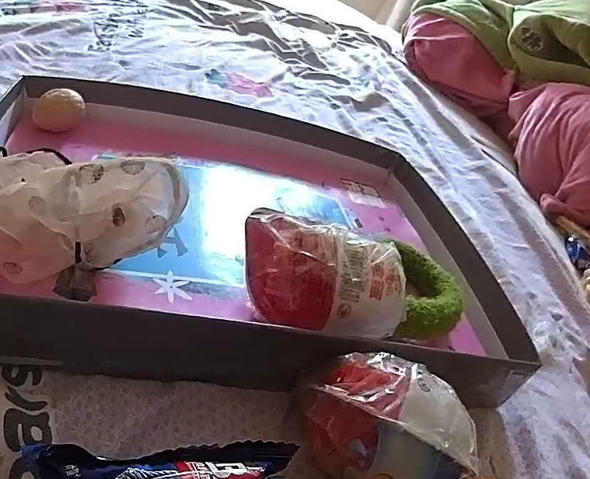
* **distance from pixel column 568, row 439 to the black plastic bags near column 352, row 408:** no black plastic bags in this image
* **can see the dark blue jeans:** no
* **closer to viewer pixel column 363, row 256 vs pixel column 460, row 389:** pixel column 363, row 256
